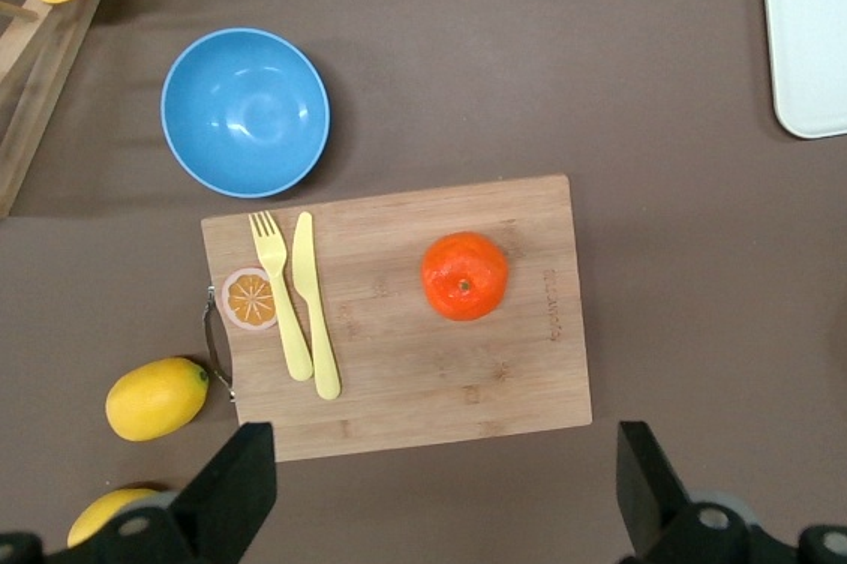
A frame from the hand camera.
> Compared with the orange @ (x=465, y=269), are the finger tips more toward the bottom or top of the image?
Bottom.
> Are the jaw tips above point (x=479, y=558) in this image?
Yep.
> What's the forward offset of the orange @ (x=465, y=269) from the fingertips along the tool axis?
11.9 in.
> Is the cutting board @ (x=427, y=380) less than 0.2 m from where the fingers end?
Nope.
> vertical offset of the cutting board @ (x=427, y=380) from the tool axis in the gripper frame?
4.8 in down.
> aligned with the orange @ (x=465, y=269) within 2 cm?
Yep.
